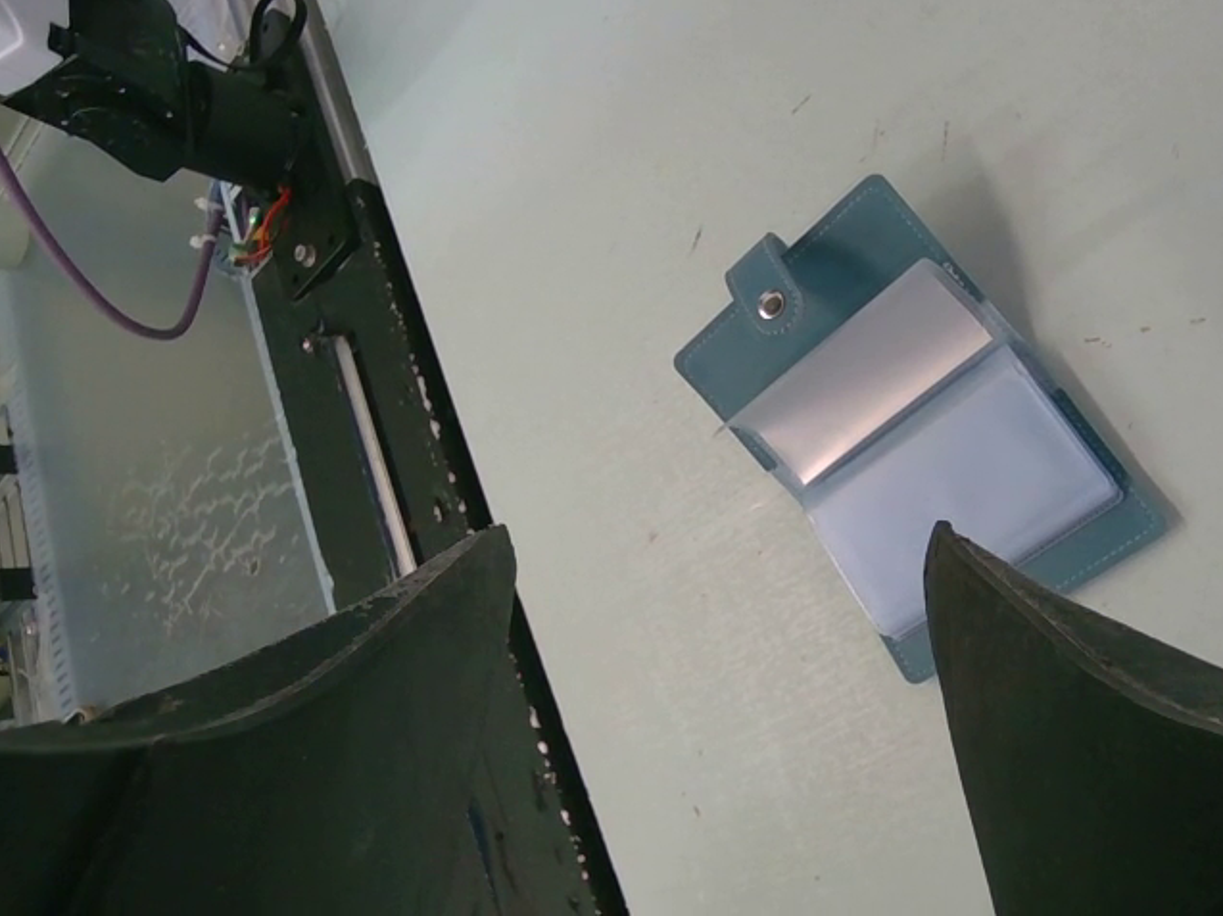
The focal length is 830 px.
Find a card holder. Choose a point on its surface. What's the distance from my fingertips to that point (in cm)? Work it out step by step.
Where the fingertips would meet: pixel (716, 549), depth ≈ 14.9 cm
Card holder: pixel (868, 377), depth ≈ 30.0 cm
Forward = object depth − fingertip depth = 30.0 − 14.9 = 15.1 cm
Right of the fingertips ≈ 5.4 cm
Down from the fingertips ≈ -4.5 cm
Distance = √(forward² + right² + down²) = √(15.1² + 5.4² + (-4.5)²) = 16.7 cm
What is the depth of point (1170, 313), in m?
0.269
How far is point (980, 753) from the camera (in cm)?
11.7
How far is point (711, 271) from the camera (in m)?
0.365
